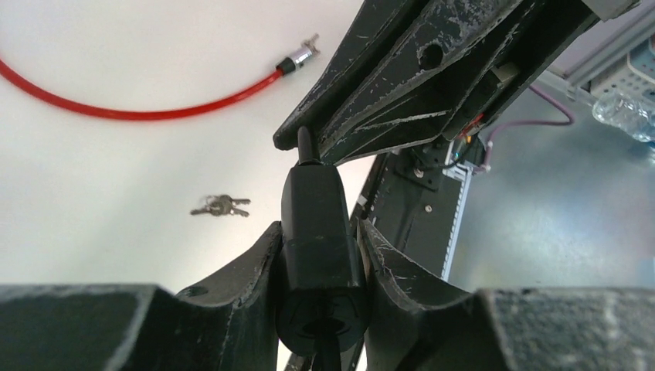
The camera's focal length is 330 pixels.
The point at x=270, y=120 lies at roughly 47.0 centimeters from the camera.
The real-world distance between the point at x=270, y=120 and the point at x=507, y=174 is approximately 38.3 centimeters.
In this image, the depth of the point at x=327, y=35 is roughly 56.4 centimeters.
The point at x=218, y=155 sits 43.0 centimeters from the camera.
